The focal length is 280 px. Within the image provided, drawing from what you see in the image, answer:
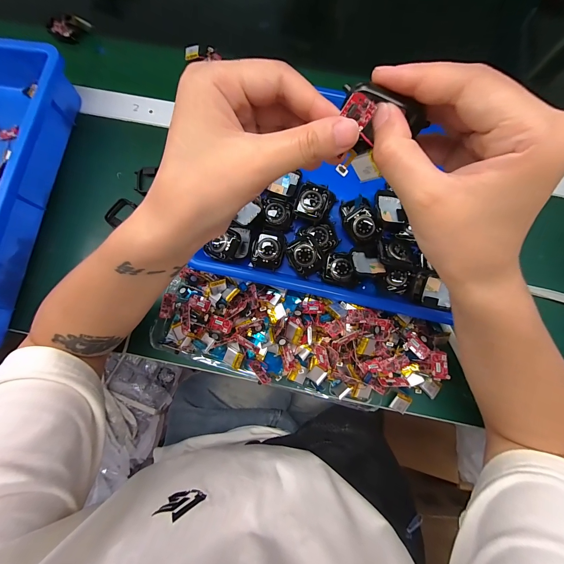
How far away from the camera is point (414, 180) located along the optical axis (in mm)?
133

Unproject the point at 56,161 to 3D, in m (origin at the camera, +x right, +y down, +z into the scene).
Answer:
(-0.295, -0.158, 0.362)

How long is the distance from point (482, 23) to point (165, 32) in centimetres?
164.1

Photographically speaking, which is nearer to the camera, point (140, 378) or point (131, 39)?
point (140, 378)

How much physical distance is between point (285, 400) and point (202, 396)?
13.8 cm

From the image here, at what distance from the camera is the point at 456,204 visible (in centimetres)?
13.2

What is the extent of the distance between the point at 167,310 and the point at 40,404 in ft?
0.441

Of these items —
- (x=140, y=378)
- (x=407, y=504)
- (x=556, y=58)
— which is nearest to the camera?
(x=407, y=504)

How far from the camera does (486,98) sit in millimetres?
113

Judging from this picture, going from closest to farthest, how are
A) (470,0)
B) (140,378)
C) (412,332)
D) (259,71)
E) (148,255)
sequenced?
(259,71) < (148,255) < (412,332) < (140,378) < (470,0)

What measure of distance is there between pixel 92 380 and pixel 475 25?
226.8 centimetres

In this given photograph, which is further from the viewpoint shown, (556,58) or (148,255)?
(556,58)

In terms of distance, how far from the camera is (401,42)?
1.537 meters

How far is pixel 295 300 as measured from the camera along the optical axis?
326 mm

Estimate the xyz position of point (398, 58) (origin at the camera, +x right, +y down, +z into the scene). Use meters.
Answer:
(0.673, -1.292, 1.593)

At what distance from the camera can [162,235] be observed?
0.485ft

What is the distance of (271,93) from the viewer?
13.8cm

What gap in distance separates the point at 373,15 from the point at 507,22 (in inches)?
28.17

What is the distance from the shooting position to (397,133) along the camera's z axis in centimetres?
13.3

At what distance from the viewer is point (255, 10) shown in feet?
4.454

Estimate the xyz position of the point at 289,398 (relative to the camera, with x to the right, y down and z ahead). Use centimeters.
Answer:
(1.2, 19.6, 46.5)

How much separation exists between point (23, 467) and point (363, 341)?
27.8cm

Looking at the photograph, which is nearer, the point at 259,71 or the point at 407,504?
the point at 259,71
